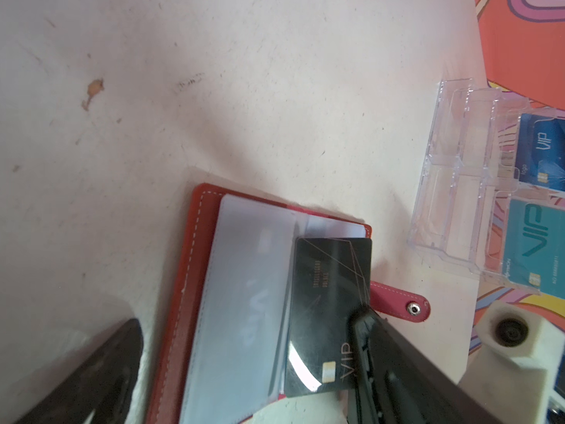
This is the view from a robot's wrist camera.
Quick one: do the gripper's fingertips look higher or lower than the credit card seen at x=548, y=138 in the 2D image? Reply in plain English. In the 2D image, the gripper's fingertips appear lower than the credit card seen at x=548, y=138.
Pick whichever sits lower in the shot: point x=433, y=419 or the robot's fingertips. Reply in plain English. Point x=433, y=419 is lower in the shot.
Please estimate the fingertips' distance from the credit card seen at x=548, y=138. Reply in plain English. That's about 407 mm.
